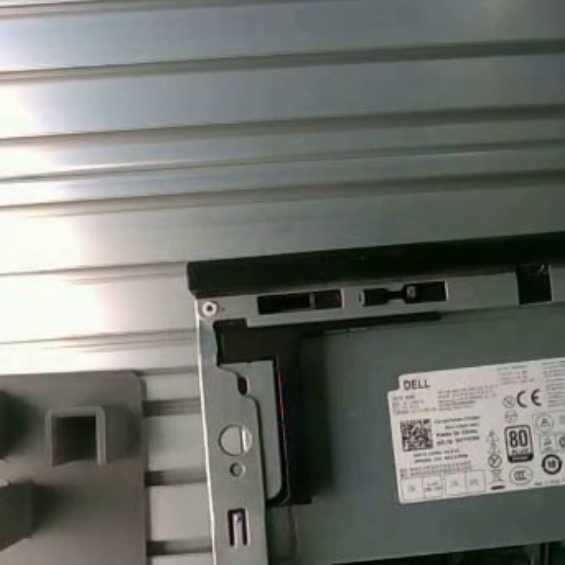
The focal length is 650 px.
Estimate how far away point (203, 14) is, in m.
0.382
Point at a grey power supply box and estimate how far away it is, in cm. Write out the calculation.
Location: (486, 429)
Endpoints: (450, 315), (474, 549)
Span in pixels = sqrt((474 - 450)^2 + (549 - 315)^2) = 235 px
True span ≈ 7.9 cm
Depth = focal length * true span / span in pixels = 650 * 7.9 / 235 = 21.9 cm
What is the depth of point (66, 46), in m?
0.380
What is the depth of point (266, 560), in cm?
20.0
